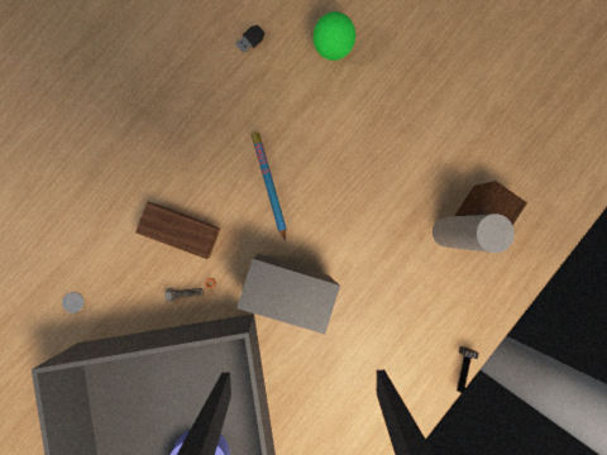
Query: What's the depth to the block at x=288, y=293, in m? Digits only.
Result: 0.297
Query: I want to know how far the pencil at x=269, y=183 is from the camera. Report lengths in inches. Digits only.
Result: 13.8
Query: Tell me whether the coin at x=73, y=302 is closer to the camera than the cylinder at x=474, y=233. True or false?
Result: False.
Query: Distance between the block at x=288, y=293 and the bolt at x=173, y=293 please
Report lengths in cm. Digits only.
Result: 12.7
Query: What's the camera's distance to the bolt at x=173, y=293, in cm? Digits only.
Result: 34.3
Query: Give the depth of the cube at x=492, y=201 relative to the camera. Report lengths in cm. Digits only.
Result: 33.5
